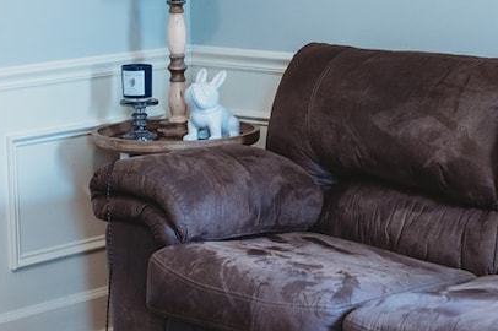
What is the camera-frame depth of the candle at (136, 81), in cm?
438.7
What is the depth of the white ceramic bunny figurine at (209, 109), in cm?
431.2
